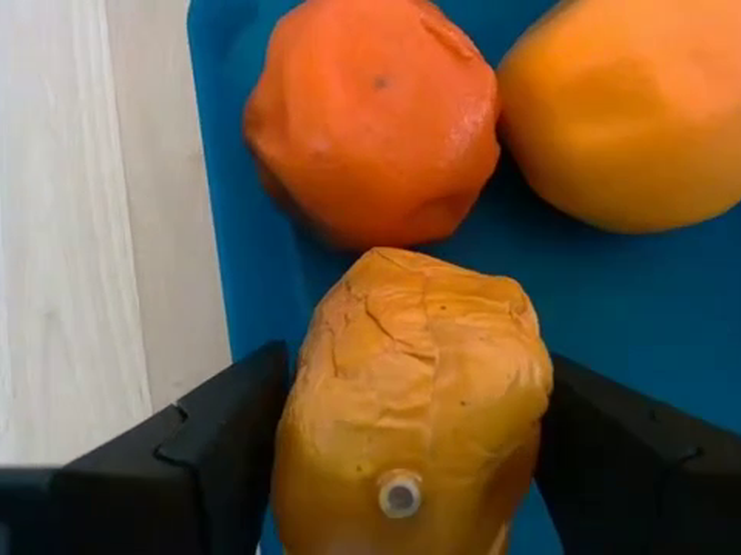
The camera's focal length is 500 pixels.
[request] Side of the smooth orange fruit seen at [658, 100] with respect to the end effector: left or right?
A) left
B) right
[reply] B
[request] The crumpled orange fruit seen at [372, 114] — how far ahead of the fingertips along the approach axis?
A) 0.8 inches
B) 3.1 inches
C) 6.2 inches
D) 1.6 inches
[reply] A
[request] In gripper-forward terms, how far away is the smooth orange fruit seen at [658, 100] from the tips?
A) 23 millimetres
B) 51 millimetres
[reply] A
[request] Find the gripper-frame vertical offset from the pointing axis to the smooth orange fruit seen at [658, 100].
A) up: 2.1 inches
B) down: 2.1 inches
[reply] A
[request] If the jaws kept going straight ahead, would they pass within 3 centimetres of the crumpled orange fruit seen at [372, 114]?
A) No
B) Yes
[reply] A
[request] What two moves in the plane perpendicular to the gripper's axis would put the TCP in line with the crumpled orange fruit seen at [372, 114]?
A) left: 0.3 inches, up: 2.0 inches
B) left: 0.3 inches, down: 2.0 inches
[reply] A
